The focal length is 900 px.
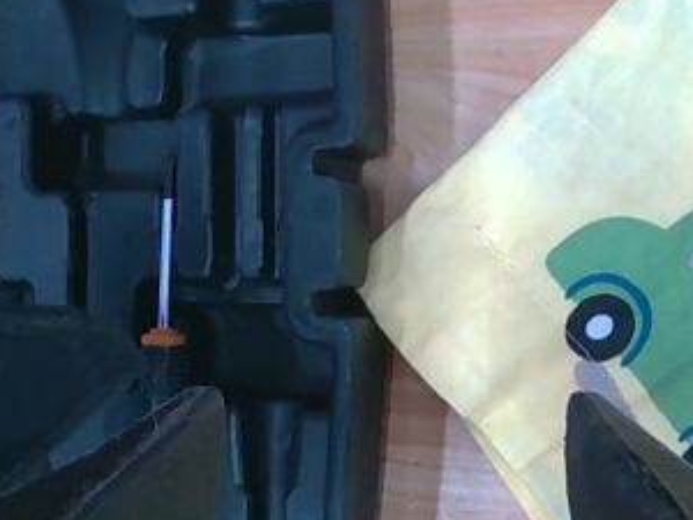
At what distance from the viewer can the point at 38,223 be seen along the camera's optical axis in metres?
0.258

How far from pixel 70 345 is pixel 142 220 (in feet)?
0.174

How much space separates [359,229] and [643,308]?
7.0cm

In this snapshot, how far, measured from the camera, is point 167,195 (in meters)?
0.241

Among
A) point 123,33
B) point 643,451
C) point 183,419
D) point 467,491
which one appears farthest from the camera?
point 123,33

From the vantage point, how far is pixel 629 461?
107mm

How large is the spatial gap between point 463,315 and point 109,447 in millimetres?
116

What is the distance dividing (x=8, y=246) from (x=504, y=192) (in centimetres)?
14.2

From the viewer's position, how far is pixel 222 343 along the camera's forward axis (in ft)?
0.811

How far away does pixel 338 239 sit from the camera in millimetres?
211

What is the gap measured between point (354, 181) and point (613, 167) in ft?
0.210

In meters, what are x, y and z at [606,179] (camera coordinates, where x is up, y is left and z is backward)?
(0.019, -0.061, -0.208)

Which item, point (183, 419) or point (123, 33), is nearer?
point (183, 419)

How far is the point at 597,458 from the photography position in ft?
0.395

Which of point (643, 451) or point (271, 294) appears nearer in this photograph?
point (643, 451)

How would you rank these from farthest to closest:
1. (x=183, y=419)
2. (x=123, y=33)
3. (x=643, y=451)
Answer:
(x=123, y=33)
(x=183, y=419)
(x=643, y=451)

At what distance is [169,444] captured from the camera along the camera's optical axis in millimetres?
122

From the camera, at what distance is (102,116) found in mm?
265

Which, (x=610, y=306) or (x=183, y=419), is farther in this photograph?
(x=610, y=306)

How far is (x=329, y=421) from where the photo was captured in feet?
0.722

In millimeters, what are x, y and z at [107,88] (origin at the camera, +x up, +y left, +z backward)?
(48, 67, -262)

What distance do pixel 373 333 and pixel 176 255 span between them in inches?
2.27

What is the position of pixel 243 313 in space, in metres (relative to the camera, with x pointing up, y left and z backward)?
(-0.014, 0.027, -0.245)
